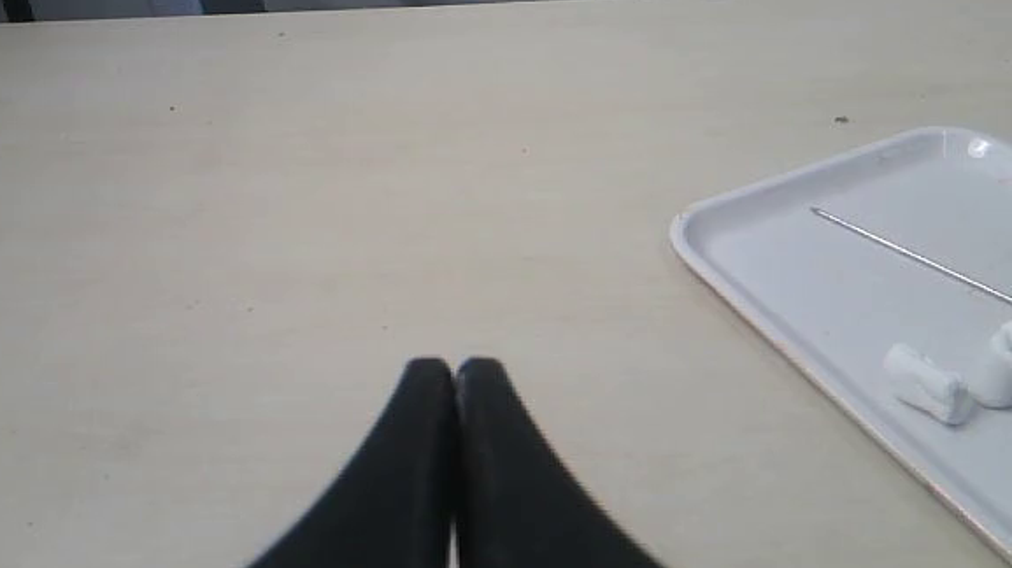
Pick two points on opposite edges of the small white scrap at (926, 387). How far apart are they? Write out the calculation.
Real size ≈ 1.8 cm
Opposite edges: (914, 408), (938, 367)
Apparent size = √((938 − 914)² + (408 − 367)²) = 48 px
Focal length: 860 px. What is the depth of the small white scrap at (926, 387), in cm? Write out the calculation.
Depth = focal length × real size / apparent size = 860 × 1.8 / 48 = 32.2 cm
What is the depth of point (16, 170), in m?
0.507
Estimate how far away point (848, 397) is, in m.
0.317
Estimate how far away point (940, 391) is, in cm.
32.0
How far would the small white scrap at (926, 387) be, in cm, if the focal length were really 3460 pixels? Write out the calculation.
Depth = focal length × real size / apparent size = 3460 × 1.8 / 48 = 129.8 cm
